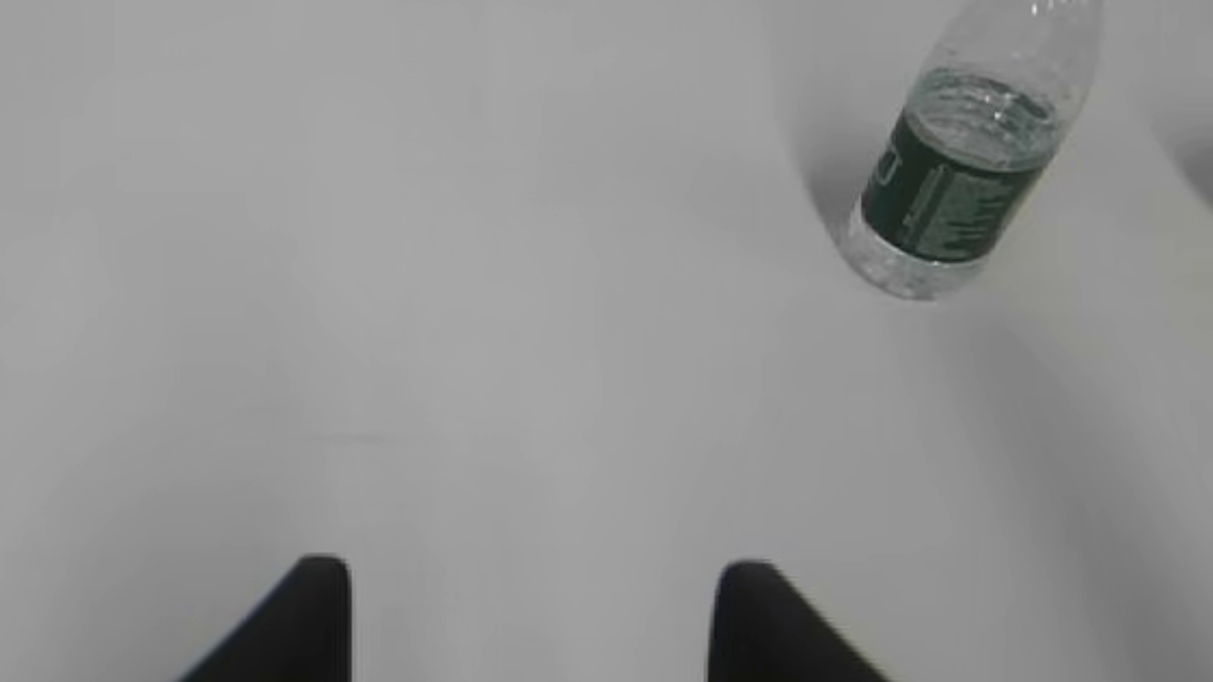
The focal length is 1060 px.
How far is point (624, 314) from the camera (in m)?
0.450
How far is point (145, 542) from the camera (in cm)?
36.2
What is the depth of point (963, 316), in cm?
46.7
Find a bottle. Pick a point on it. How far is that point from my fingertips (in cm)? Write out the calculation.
Where the fingertips would meet: at (542, 607), depth ≈ 12.0 cm
Bottle: at (993, 102), depth ≈ 40.5 cm
Forward = object depth − fingertip depth = 40.5 − 12.0 = 28.5 cm
Right of the fingertips ≈ 17.6 cm
Down from the fingertips ≈ -11.7 cm
Straight-line distance = √(forward² + right² + down²) = √(28.5² + 17.6² + (-11.7)²) = 35.5 cm
